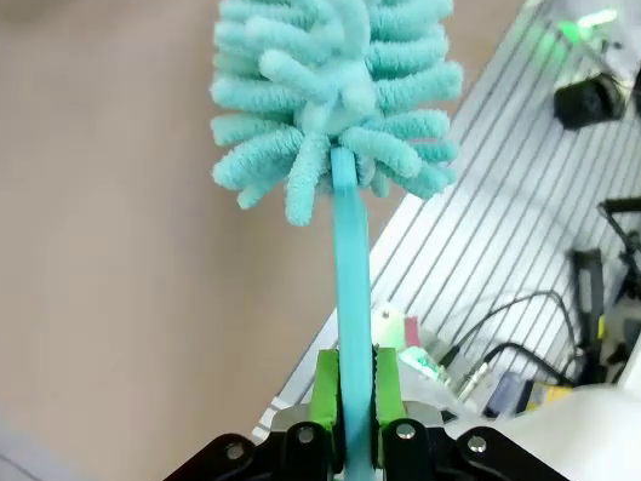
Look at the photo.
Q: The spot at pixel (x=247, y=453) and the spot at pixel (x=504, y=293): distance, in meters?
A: 0.606 meters
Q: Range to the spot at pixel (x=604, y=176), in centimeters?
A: The spot at pixel (x=604, y=176) sits about 69.1 centimeters away.
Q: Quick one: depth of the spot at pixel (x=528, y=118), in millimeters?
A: The depth is 643 millimeters.
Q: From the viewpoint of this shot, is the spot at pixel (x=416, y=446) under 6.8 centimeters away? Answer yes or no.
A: No.
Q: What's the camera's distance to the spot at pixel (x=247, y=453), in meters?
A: Maybe 0.098 meters.
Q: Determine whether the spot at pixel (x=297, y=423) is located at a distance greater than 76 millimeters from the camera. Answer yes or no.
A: Yes.
